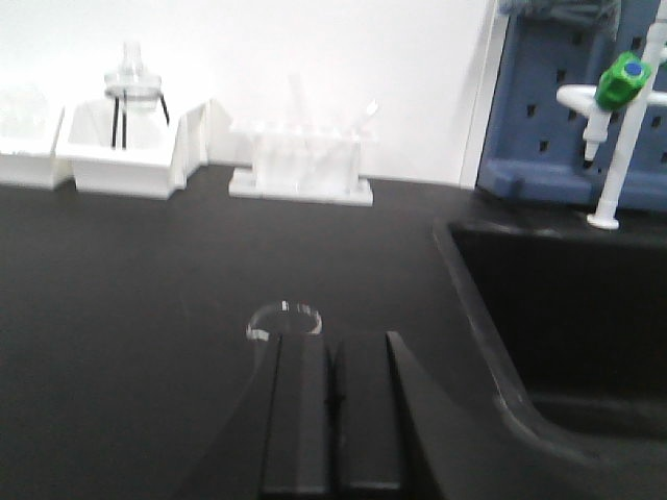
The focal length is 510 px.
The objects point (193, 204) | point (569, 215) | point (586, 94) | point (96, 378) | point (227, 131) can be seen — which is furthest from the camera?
point (227, 131)

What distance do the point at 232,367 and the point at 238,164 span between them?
1.892 ft

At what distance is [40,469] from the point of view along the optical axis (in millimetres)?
307

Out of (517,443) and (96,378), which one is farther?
(96,378)

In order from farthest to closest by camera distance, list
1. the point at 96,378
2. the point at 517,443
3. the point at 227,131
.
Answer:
the point at 227,131 > the point at 96,378 > the point at 517,443

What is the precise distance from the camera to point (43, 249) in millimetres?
567

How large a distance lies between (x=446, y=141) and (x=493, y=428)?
62.2cm

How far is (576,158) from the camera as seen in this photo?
0.89 m

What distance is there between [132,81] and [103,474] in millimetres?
571

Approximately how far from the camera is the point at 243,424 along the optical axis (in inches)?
3.36

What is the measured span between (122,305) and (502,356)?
1.130 ft

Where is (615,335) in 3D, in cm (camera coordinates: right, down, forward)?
(43.5, 15.8, 79.5)

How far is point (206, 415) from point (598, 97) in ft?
1.64

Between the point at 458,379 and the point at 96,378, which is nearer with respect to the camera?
the point at 96,378

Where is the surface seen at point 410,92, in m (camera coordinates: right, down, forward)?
(0.134, -0.239, 0.876)

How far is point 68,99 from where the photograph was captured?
2.394 feet

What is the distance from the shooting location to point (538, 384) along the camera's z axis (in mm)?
830

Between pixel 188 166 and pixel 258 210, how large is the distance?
0.555 feet

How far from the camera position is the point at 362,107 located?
0.89 m

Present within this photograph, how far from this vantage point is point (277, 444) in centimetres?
8.0

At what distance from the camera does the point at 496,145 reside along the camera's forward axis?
34.51 inches

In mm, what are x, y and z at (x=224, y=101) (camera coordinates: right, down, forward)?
(-183, -227, 892)

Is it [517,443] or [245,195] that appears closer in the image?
[517,443]
